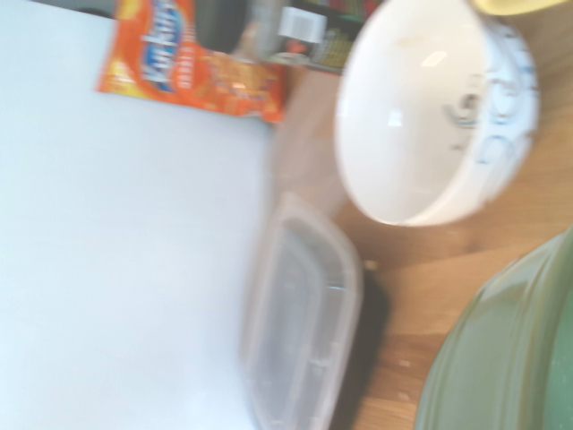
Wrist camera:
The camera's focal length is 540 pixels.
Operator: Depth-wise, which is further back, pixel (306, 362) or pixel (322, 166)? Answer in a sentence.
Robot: Pixel (322, 166) sits farther back.
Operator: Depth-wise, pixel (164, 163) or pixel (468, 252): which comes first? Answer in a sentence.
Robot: Pixel (468, 252) sits closer.
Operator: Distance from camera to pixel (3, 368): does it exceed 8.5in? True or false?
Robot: True
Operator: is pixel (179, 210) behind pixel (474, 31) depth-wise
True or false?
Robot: True
